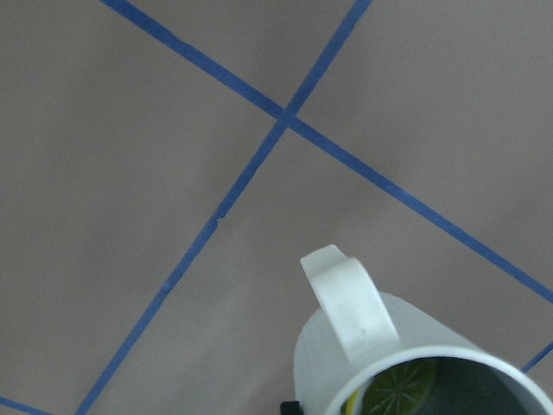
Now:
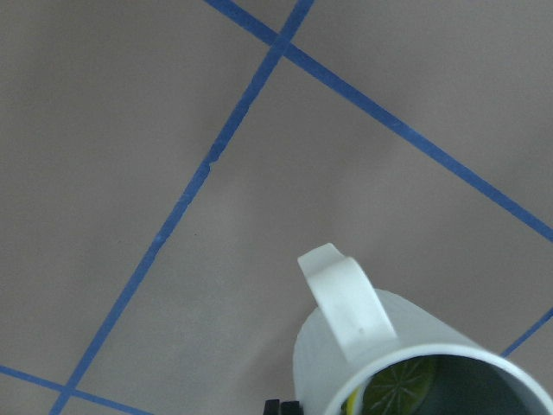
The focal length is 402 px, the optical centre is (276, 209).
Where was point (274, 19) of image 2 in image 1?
[281, 97]
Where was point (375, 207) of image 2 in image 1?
[370, 260]
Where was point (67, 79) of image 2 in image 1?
[89, 145]
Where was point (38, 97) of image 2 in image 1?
[61, 159]
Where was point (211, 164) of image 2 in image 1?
[218, 220]
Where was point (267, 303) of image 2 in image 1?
[267, 346]
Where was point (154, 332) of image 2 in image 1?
[158, 371]
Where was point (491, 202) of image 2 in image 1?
[479, 257]
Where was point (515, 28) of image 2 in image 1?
[502, 106]
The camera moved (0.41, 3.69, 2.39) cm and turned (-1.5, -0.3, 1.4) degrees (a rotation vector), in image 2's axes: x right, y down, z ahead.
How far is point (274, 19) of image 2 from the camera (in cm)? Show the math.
In image 1: (281, 97)
Lens distortion: small
With the camera's turn undone = (281, 97) rotated by (1.5, 0.3, -1.4) degrees = (280, 85)
Parallax in y = 85 − 19 = 66 px
Pixels from centre = 85 − 209 = -124 px
Depth = (focal length × move down − pixels from centre × move ahead) ÷ parallax = (402 × 3.69 − (-124) × 2.39) ÷ 66 = (1483.38 − (-296.36)) ÷ 66 = 1779.74 ÷ 66 = 27.0 cm
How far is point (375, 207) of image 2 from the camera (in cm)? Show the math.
In image 1: (370, 260)
Lens distortion: small
With the camera's turn undone = (370, 260) rotated by (1.5, 0.3, -1.4) degrees = (373, 247)
Parallax in y = 247 − 207 = 40 px
Pixels from centre = 247 − 209 = 38 px
Depth = (focal length × move down − pixels from centre × move ahead) ÷ parallax = (402 × 3.69 − 38 × 2.39) ÷ 40 = (1483.38 − 90.82) ÷ 40 = 1392.56 ÷ 40 = 34.8 cm
